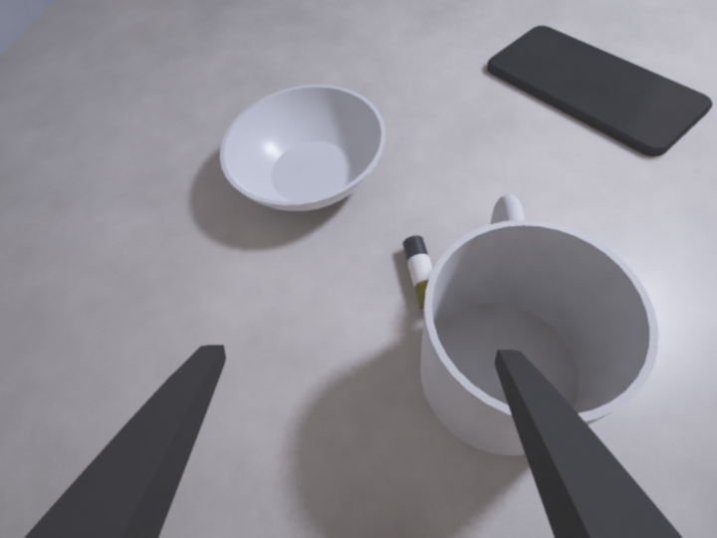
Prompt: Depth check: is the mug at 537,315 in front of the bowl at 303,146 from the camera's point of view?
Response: Yes.

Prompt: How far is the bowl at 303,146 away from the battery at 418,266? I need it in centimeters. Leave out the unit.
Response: 14.9

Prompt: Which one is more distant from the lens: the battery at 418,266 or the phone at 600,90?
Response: phone

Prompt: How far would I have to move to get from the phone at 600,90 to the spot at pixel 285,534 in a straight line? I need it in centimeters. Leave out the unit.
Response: 37.6

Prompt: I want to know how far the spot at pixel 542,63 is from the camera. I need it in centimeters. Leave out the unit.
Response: 35.9

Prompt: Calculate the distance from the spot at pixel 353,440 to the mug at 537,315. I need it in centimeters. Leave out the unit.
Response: 12.8

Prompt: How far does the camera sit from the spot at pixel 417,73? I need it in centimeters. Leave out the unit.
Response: 38.3

